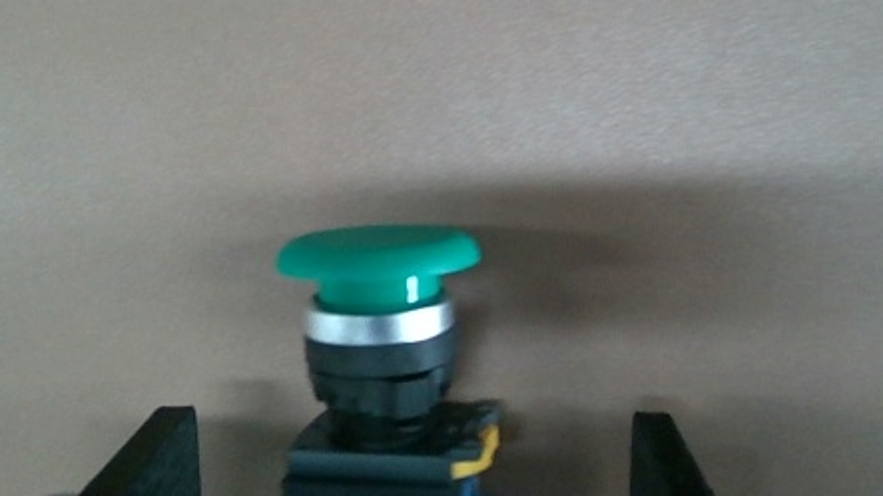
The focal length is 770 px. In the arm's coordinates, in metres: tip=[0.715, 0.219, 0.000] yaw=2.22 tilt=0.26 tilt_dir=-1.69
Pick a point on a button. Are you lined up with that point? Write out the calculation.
Button: at (383, 359)
Where the gripper would land: (422, 435)
Gap right in the image ≈ -0.001 m
Gap up in the image ≈ 0.021 m
Image right, in the arm's axes = (cos(yaw), sin(yaw)) = (cos(2.22), sin(2.22)) = (-0.605, 0.797)
Image up, in the arm's axes = (-sin(yaw), cos(yaw)) = (-0.797, -0.605)
Move = gap right × image right + gap up × image up = -0.001 × (-0.605, 0.797) + 0.021 × (-0.797, -0.605) = (-0.016, -0.014) m
New position = tip + move = (0.715, 0.219) + (-0.016, -0.014) = (0.699, 0.205) m
Distance to move = √((-0.016)² + (-0.014)²) = 0.021 m
Lined up (within 0.02 m)? 0.021 ≥ 0.02, so no
